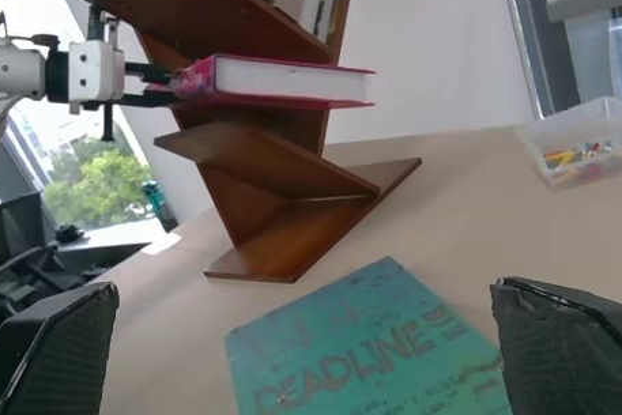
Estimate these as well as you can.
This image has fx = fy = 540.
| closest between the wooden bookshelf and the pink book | The pink book |
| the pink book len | 19.0 centimetres |
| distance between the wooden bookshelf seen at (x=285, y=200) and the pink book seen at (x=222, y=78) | 33.6 centimetres |
